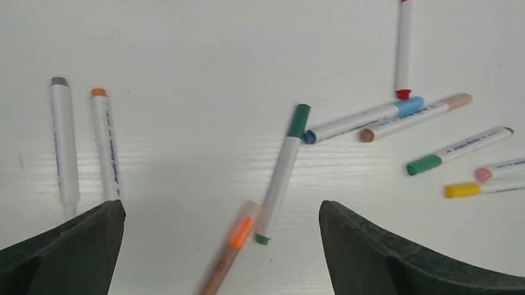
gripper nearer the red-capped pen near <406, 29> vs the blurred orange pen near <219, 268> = blurred orange pen
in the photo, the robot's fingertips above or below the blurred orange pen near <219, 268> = above
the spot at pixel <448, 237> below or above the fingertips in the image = below
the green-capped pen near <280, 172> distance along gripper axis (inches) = 4.2
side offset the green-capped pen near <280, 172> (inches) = 1.8 to the right
